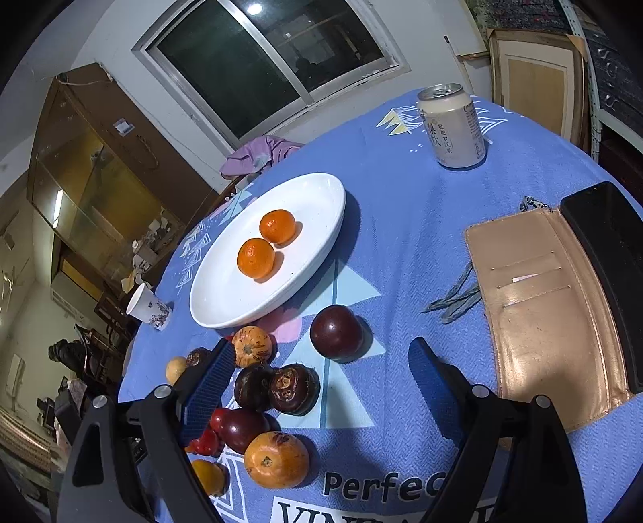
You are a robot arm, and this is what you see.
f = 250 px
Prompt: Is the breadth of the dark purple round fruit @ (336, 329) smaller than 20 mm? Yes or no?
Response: no

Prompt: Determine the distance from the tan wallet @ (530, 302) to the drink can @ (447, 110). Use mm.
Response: approx 190 mm

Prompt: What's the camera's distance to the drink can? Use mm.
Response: The camera is 180 mm from the drink can.

